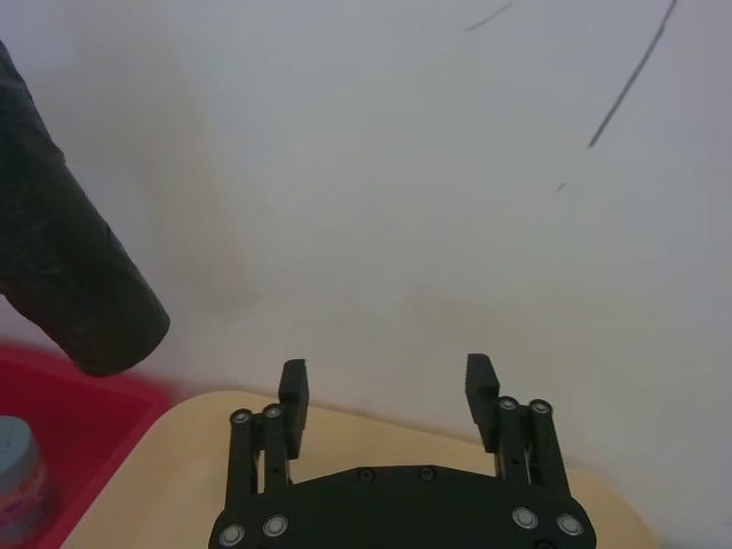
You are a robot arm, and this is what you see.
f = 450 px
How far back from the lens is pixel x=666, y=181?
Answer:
Its depth is about 0.205 m.
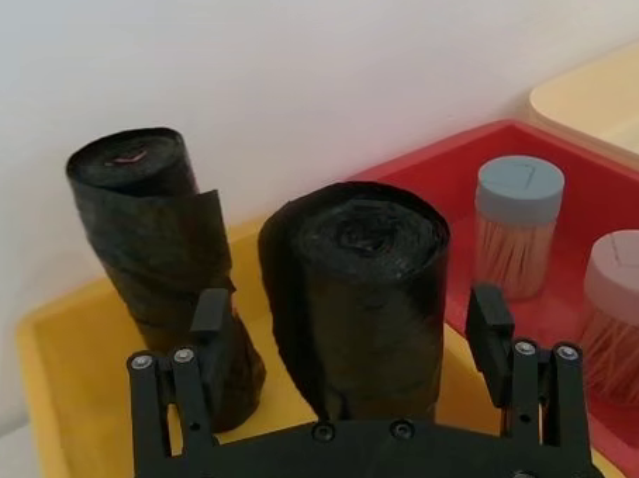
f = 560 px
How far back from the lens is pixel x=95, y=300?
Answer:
Its depth is about 0.302 m.
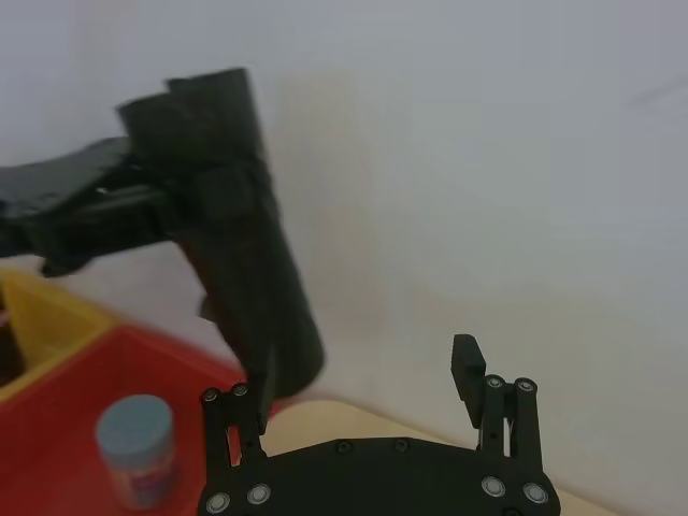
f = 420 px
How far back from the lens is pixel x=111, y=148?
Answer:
Its depth is about 0.185 m.
